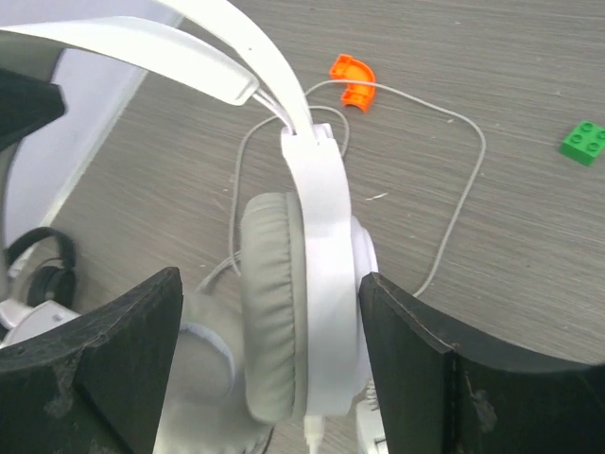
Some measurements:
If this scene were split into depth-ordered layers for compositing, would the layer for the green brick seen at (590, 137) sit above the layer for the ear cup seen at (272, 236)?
no
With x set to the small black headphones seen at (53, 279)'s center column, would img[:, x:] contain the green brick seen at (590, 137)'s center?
yes
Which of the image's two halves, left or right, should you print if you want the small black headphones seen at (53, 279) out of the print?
right
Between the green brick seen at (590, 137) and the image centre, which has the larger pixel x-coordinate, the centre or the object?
the object
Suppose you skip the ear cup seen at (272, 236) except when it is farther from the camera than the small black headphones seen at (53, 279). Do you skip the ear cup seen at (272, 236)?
yes
